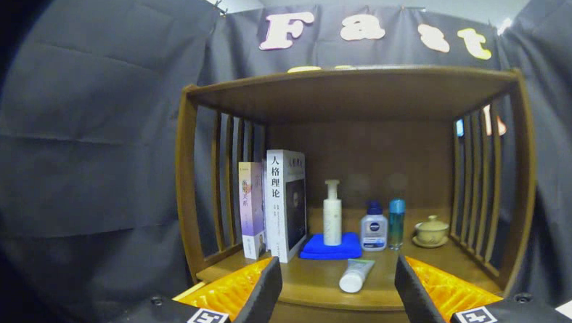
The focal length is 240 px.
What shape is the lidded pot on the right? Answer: The lidded pot is rounded, like a small bowl with a knob on top.
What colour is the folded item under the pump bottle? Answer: The folded item is bright blue.
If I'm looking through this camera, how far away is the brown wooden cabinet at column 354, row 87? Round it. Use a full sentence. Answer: From the lens, the brown wooden cabinet at column 354, row 87 is about 35cm away.
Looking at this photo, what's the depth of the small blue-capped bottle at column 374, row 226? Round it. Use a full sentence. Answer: Seen from the camera, the small blue-capped bottle at column 374, row 226 lies at a depth of 48cm.
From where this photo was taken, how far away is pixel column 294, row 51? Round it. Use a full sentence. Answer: The z-distance from the camera to pixel column 294, row 51 is 108cm.
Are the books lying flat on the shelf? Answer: No, the books are standing upright.
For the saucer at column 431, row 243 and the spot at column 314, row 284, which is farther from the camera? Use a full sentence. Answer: Of the saucer at column 431, row 243 and the spot at column 314, row 284, the more remote from the camera is the saucer.
